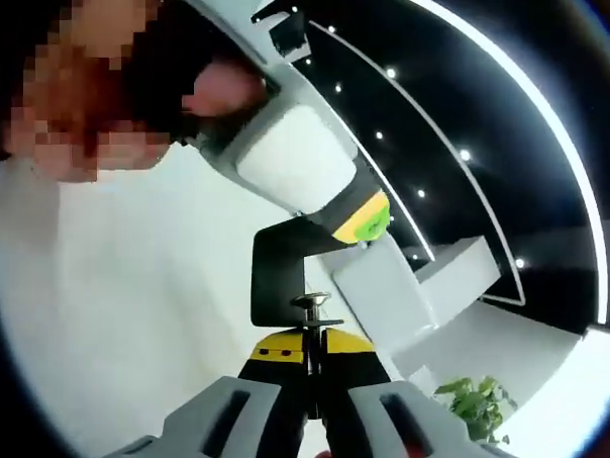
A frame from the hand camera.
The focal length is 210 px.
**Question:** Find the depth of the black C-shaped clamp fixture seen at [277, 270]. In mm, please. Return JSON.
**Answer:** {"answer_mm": 114}

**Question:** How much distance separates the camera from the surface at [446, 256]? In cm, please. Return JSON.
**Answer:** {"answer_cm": 273.0}

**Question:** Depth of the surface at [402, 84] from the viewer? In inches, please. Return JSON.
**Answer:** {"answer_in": 94.5}

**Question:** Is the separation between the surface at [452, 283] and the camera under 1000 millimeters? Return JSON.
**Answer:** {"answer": false}

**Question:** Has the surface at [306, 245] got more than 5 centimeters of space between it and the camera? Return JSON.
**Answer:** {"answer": true}

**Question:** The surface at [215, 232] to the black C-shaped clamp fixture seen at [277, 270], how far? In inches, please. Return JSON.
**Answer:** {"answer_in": 4.9}

